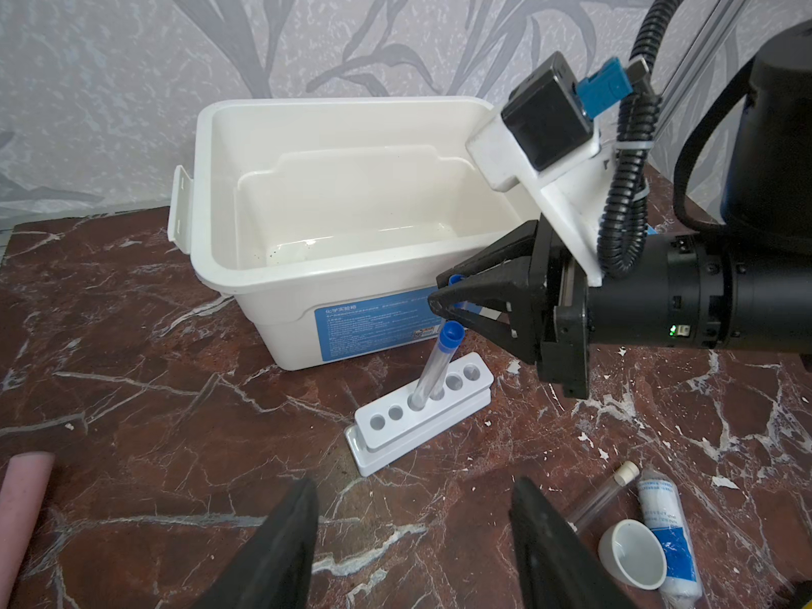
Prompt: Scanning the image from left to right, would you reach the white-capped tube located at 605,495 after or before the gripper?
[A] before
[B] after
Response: [B] after

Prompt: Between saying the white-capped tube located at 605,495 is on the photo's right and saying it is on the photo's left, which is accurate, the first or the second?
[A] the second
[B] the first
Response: [B] the first

